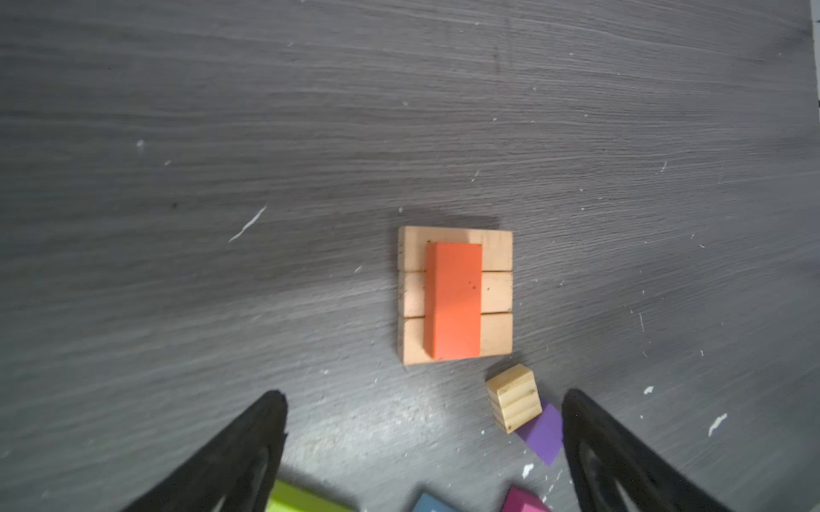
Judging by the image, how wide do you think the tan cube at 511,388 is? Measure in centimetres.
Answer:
3.3 centimeters
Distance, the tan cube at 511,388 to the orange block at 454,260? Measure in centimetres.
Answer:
9.4 centimeters
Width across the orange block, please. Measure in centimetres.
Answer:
3.2 centimeters
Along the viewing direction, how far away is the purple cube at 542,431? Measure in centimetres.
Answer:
19.4 centimeters
